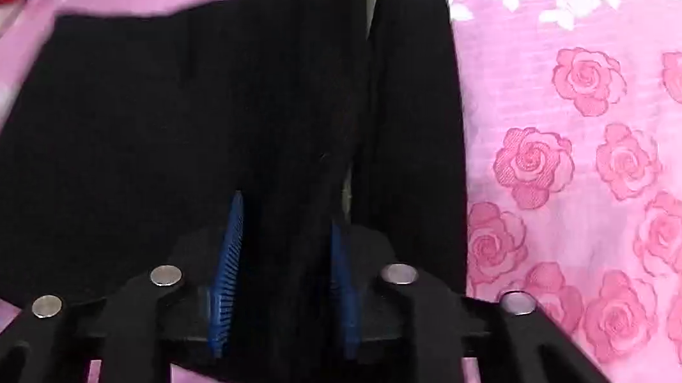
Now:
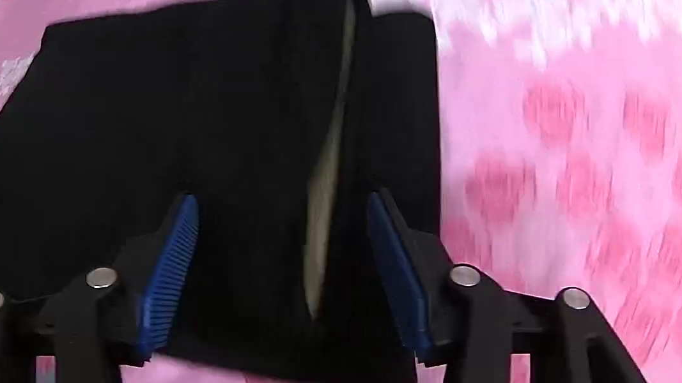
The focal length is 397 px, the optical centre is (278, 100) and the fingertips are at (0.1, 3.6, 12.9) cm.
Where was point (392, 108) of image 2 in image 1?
[411, 84]
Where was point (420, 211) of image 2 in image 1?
[441, 195]
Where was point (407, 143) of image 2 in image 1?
[428, 120]
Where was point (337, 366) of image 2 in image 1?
[350, 369]
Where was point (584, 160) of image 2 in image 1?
[624, 131]
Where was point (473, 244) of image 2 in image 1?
[505, 229]
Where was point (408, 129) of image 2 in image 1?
[428, 105]
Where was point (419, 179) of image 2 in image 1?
[438, 161]
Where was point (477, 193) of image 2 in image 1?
[507, 172]
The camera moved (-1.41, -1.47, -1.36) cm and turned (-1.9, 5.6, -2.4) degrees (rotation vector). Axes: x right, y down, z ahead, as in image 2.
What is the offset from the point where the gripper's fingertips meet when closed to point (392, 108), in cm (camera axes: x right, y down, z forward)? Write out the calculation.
Same point in image 1: (411, 84)
Lens distortion: small
Corrected for the turn = (411, 84) rotated by (1.9, -5.6, 2.4) degrees = (370, 76)
Parallax in y = 76 - 108 = -32 px
Pixels from centre = 76 - 100 = -24 px
Depth = (focal length * move down - pixels from centre * move ahead) / parallax = (397 * (-1.47) - (-24) * (-1.36)) / (-32) = (-583.59 - 32.64) / (-32) = -616.23 / (-32) = 19.3 cm
Right of the camera ≈ 5.7 cm
Down from the camera ≈ 0.4 cm
Offset = (right, down, depth) - fingertips = (5.7, 0.4, 19.3) - (0.1, 3.6, 12.9) = (5.6, -3.2, 6.4) cm
Between the fingers? no
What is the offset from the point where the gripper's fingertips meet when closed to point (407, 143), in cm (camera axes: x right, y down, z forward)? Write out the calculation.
Same point in image 1: (428, 120)
Lens distortion: small
Corrected for the turn = (428, 120) rotated by (1.9, -5.6, 2.4) degrees = (384, 112)
Parallax in y = 112 - 143 = -31 px
Pixels from centre = 112 - 100 = 12 px
Depth = (focal length * move down - pixels from centre * move ahead) / parallax = (397 * (-1.47) - 12 * (-1.36)) / (-31) = (-583.59 - (-16.32)) / (-31) = -567.27 / (-31) = 18.3 cm
Right of the camera ≈ 6.2 cm
Down from the camera ≈ 2.1 cm
Offset = (right, down, depth) - fingertips = (6.2, 2.1, 18.3) - (0.1, 3.6, 12.9) = (6.1, -1.5, 5.4) cm
Between the fingers? no
